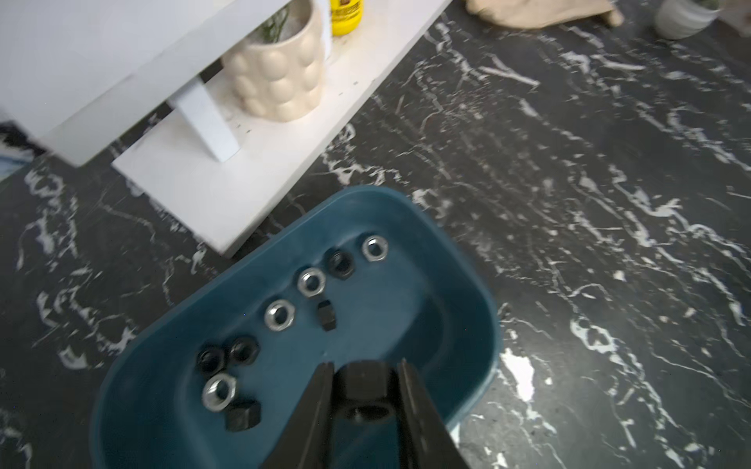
**Quick one: the yellow jar or the black nut seen at x=243, y=347, which is farther out from the camera?**
The yellow jar

**width of the black nut seen at x=243, y=347? Report lengths in inches.**
1.0 inches

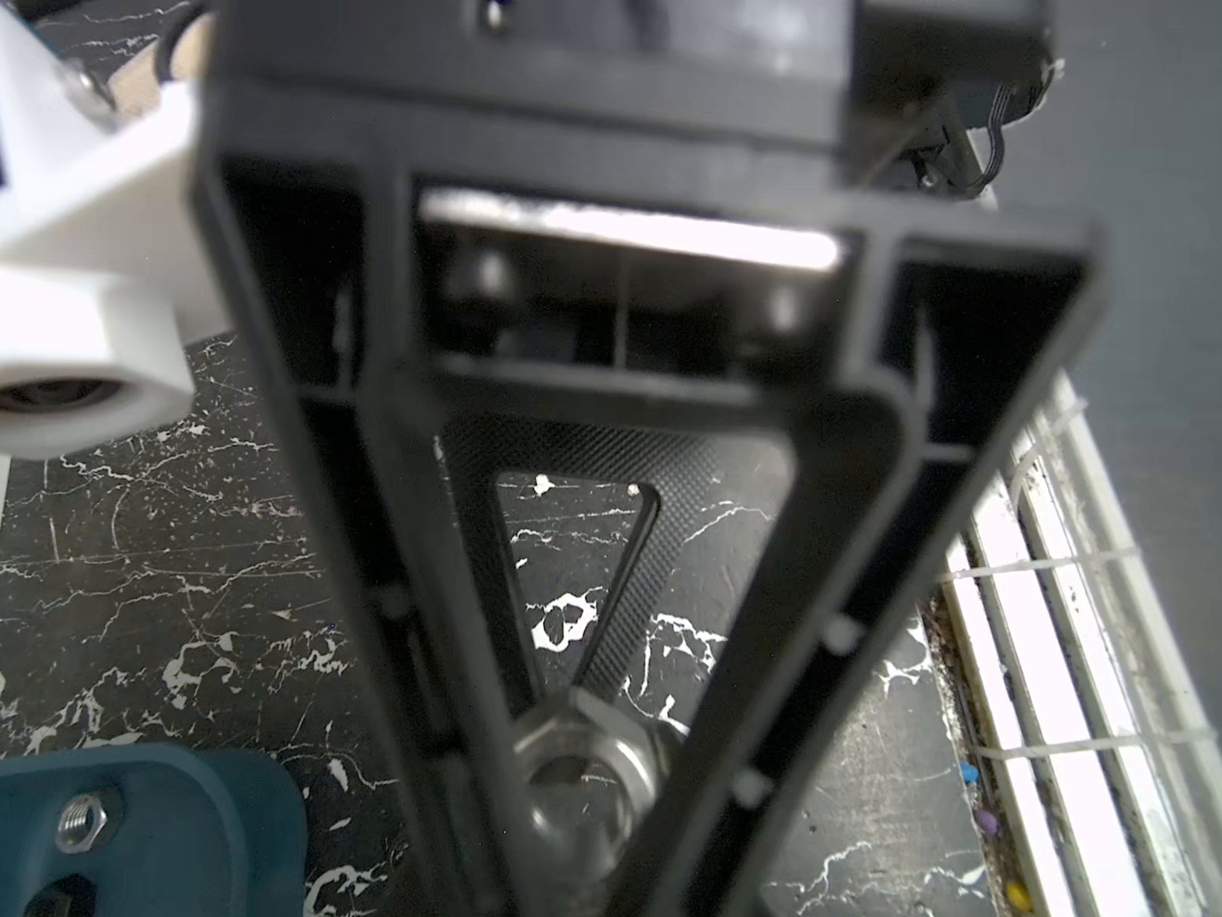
**width of the large silver nut seen at x=92, y=811? Report lengths in inches.**
1.2 inches

